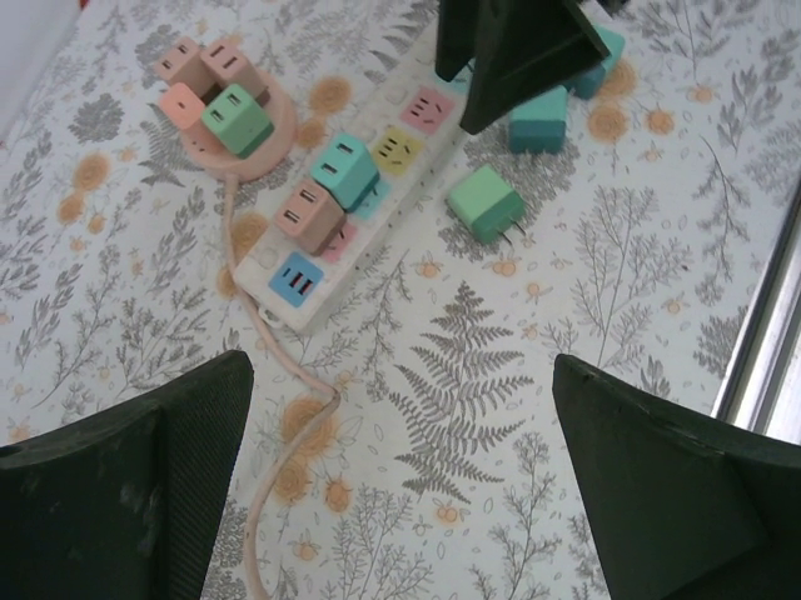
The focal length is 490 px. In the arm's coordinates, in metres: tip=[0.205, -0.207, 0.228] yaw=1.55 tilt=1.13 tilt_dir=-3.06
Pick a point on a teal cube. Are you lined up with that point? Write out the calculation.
Teal cube: at (234, 118)
Going straight down, the gripper lands at: (468, 400)
Error right in the picture: about -0.161 m
Error up in the picture: about 0.207 m
Picture right, in the arm's axes = (cos(yaw), sin(yaw)) = (cos(1.55), sin(1.55)) = (0.021, 1.000)
Picture up, in the arm's axes = (-sin(yaw), cos(yaw)) = (-1.000, 0.021)
Move = error right * picture right + error up * picture up = -0.161 * (0.021, 1.000) + 0.207 * (-1.000, 0.021) = (-0.210, -0.157) m
New position = tip + move = (0.205, -0.207) + (-0.210, -0.157) = (-0.005, -0.364) m
Length of the move = sqrt((-0.210)^2 + (-0.157)^2) = 0.262 m
Lined up (within 0.02 m)? 0.262 >= 0.02, so no
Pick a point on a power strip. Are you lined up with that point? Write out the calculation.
Power strip: at (407, 124)
Going straight down, the gripper lands at: (468, 400)
Error right in the picture: about -0.038 m
Error up in the picture: about 0.213 m
Picture right, in the arm's axes = (cos(yaw), sin(yaw)) = (cos(1.55), sin(1.55)) = (0.021, 1.000)
Picture up, in the arm's axes = (-sin(yaw), cos(yaw)) = (-1.000, 0.021)
Move = error right * picture right + error up * picture up = -0.038 * (0.021, 1.000) + 0.213 * (-1.000, 0.021) = (-0.214, -0.034) m
New position = tip + move = (0.205, -0.207) + (-0.214, -0.034) = (-0.009, -0.241) m
Length of the move = sqrt((-0.214)^2 + (-0.034)^2) = 0.217 m
Lined up (within 0.02 m)? 0.217 >= 0.02, so no
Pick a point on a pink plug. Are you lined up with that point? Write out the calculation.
Pink plug: at (309, 218)
Going straight down, the gripper lands at: (468, 400)
Error right in the picture: about -0.096 m
Error up in the picture: about 0.119 m
Picture right, in the arm's axes = (cos(yaw), sin(yaw)) = (cos(1.55), sin(1.55)) = (0.021, 1.000)
Picture up, in the arm's axes = (-sin(yaw), cos(yaw)) = (-1.000, 0.021)
Move = error right * picture right + error up * picture up = -0.096 * (0.021, 1.000) + 0.119 * (-1.000, 0.021) = (-0.121, -0.094) m
New position = tip + move = (0.205, -0.207) + (-0.121, -0.094) = (0.084, -0.301) m
Length of the move = sqrt((-0.121)^2 + (-0.094)^2) = 0.153 m
Lined up (within 0.02 m)? 0.153 >= 0.02, so no
